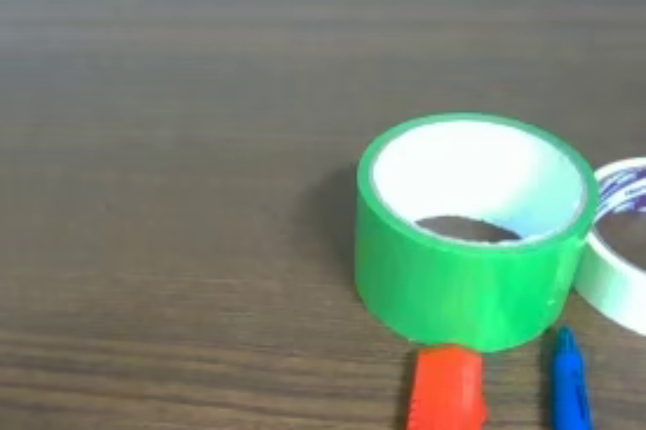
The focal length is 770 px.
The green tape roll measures 8.1 cm across.
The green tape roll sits 27.2 cm from the camera.
